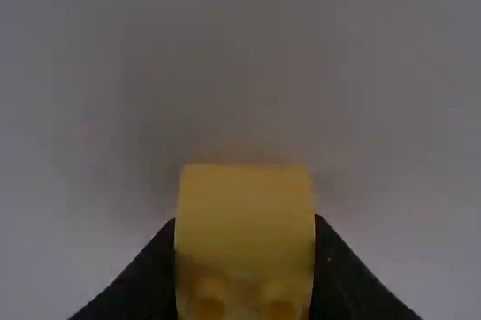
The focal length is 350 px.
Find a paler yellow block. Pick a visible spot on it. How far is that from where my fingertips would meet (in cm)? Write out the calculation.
Where the fingertips would meet: at (245, 236), depth ≈ 9.5 cm
Paler yellow block: at (245, 224), depth ≈ 8.0 cm
Ahead = object depth - fingertip depth = 8.0 - 9.5 = -1.5 cm
Right of the fingertips ≈ 0.0 cm
Down from the fingertips ≈ -0.8 cm
Total distance = √(ahead² + right² + down²) = √((-1.5)² + 0.0² + (-0.8)²) = 1.7 cm
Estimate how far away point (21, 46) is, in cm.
7.7
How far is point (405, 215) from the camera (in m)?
0.11
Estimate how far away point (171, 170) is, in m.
0.10
